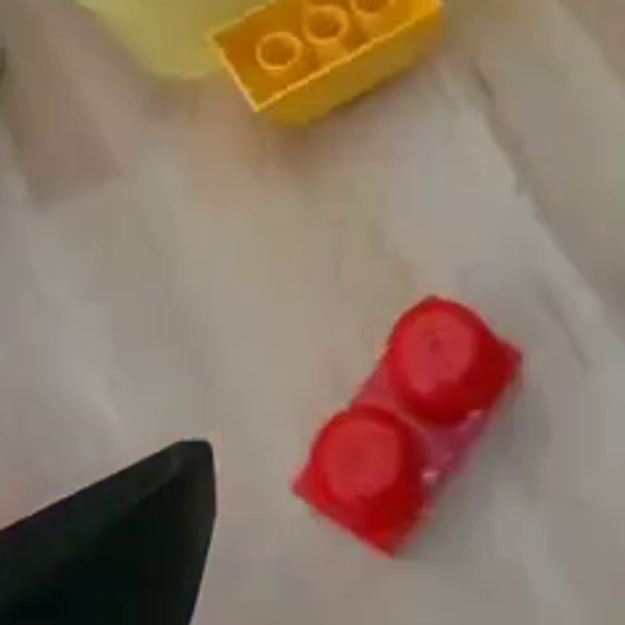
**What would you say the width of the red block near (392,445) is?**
It measures about 1.2 inches.

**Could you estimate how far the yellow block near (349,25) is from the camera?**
Maybe 10.1 inches.

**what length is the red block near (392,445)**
About 2.3 inches, I think.

